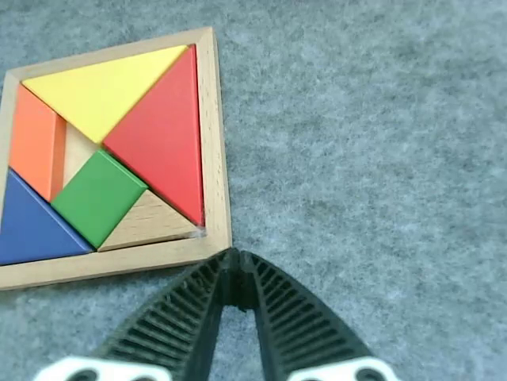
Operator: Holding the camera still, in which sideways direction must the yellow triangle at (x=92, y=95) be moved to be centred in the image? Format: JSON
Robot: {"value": "right"}
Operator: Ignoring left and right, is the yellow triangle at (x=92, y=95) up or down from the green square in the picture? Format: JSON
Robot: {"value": "up"}
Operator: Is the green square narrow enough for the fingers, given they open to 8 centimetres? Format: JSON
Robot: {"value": true}
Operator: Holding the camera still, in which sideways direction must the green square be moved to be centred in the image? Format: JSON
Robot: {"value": "right"}
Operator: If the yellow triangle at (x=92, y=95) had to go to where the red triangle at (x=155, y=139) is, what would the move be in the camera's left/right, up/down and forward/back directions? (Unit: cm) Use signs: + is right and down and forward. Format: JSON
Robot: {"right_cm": 3.6, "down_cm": 2.4, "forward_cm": -1.4}
